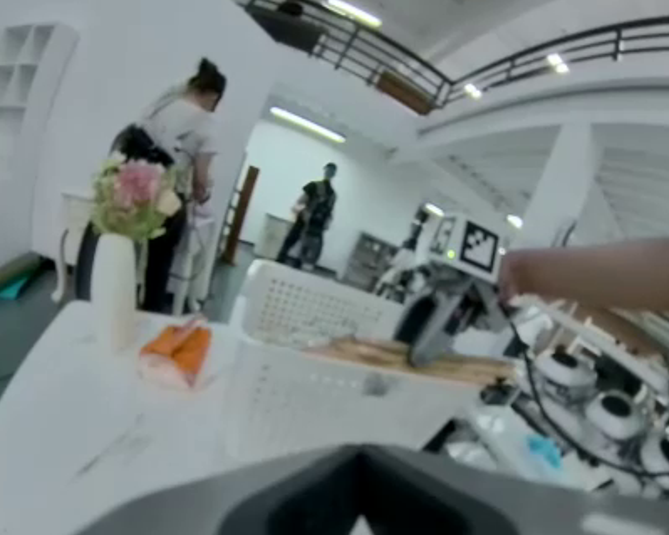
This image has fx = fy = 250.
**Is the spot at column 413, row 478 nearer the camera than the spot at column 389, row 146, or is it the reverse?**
Should be the spot at column 413, row 478.

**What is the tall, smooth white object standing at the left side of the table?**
A vase

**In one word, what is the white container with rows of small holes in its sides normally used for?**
Storage

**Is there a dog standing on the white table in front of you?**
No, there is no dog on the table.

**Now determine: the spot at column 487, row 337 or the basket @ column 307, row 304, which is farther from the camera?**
The spot at column 487, row 337 is further away.

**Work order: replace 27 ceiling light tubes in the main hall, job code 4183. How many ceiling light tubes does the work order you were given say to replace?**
The work order says to replace 27 ceiling light tubes.

